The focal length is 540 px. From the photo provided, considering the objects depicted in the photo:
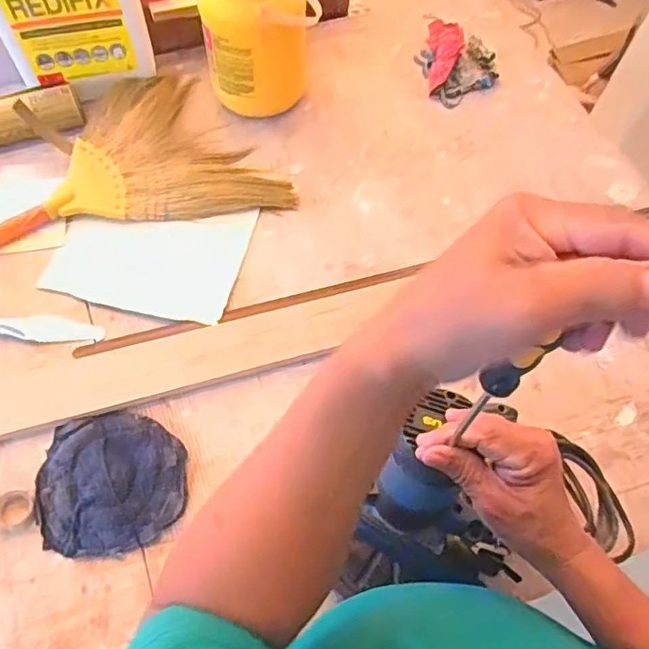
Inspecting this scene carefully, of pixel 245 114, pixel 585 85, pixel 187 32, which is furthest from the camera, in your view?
pixel 585 85

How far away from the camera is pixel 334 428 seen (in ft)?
0.952

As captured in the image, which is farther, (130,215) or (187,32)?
(187,32)

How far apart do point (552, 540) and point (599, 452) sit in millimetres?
367

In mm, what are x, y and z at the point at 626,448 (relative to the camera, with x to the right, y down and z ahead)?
(393, 161, 690)

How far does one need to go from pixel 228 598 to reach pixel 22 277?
65.4 cm

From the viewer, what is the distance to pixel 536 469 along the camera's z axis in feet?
1.230

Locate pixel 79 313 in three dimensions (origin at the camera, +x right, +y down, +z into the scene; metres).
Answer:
(-0.344, -0.015, 0.754)

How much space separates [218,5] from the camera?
2.577 ft

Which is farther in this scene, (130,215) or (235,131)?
(235,131)

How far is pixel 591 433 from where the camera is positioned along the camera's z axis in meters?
0.697

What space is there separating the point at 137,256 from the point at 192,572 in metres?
0.594

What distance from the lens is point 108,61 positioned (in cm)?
91.0

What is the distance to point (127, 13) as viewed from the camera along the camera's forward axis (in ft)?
2.833

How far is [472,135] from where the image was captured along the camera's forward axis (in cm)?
97.0

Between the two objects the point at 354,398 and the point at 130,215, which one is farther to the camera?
the point at 130,215

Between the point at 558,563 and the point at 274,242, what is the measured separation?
23.42 inches

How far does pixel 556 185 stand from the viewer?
3.149 ft

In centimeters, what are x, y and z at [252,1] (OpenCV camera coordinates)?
(-10.2, -45.5, 78.6)

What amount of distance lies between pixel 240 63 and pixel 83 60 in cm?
26.8

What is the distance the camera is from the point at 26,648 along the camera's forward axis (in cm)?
55.3

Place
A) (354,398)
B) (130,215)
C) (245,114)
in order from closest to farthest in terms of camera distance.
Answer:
1. (354,398)
2. (130,215)
3. (245,114)

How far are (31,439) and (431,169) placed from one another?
72.9cm
